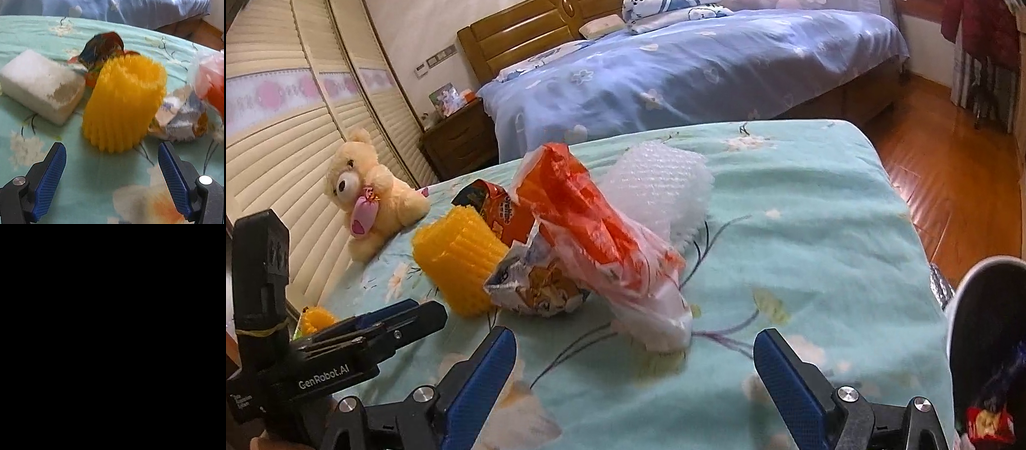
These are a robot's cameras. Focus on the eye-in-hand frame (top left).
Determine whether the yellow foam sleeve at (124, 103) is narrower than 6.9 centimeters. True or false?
true
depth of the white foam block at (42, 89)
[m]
Roughly 0.159 meters.
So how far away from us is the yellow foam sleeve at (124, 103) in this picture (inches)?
4.8 inches from the camera.
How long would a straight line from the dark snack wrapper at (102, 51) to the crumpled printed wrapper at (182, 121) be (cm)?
I'd say 10.4 centimeters.
